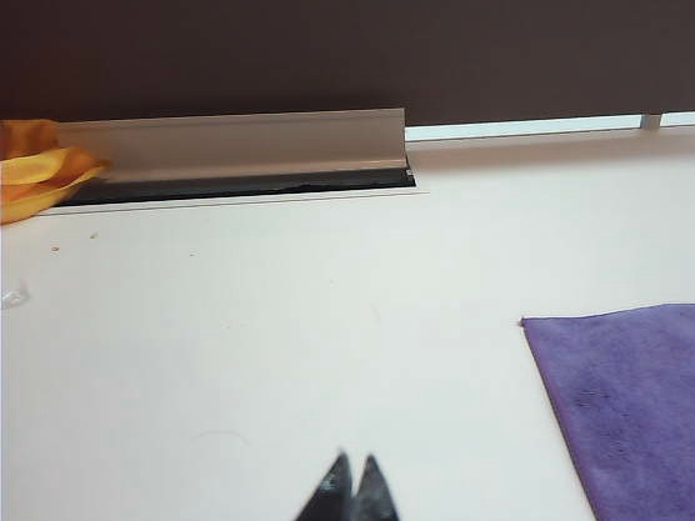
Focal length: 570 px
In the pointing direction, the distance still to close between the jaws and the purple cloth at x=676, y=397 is 16.9 centimeters.
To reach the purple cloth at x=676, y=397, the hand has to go right.
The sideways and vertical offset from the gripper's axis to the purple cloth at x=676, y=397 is 15.2 centimeters to the right and 14.1 centimeters down.
